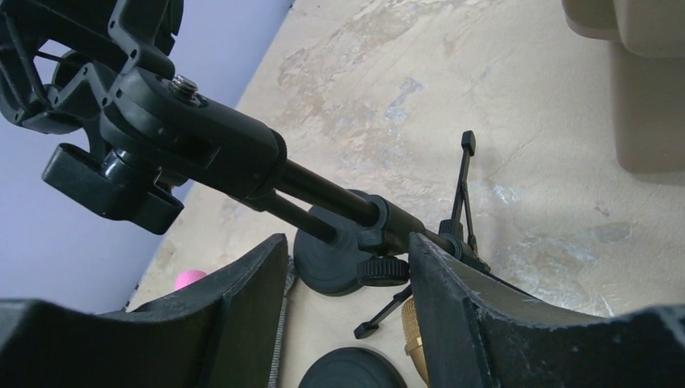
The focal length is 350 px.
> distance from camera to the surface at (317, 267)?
The surface at (317, 267) sits about 34.6 cm away.
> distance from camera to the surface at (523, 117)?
The surface at (523, 117) sits about 30.5 cm away.
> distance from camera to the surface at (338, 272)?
The surface at (338, 272) sits about 32.8 cm away.
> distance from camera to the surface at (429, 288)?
The surface at (429, 288) sits about 10.8 cm away.
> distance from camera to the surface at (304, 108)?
The surface at (304, 108) sits about 50.1 cm away.
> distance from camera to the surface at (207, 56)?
The surface at (207, 56) sits about 63.5 cm away.
